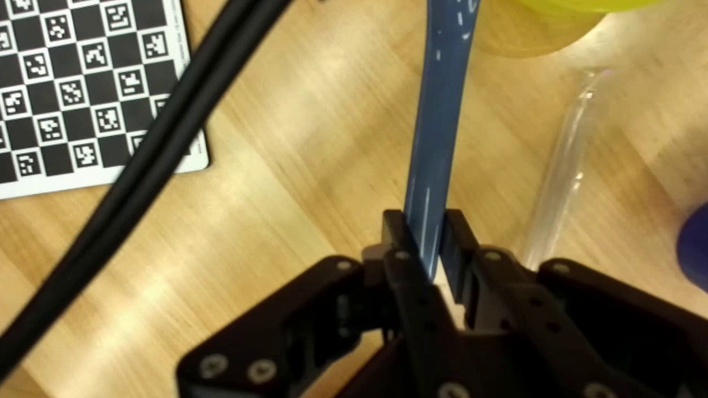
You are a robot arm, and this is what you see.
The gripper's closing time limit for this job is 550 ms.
- is pixel column 512, row 197 further away than 10 cm from cam
Return JSON.
- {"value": true}
- Estimate how far from the lens the spot at column 435, row 119 is. (in centimeters) Return JSON.
- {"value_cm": 14.8}
- Report the depth value at pixel column 599, row 194. (in centimeters) Return JSON.
- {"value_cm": 25.9}
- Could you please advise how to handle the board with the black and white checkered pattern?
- Please hold it by its edges and keep it flat so the printed pattern stays clean and unscratched.
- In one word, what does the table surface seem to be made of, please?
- Wood
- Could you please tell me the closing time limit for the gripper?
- 550 ms
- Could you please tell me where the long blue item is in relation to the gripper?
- The long blue item is held between the black gripper's fingers.
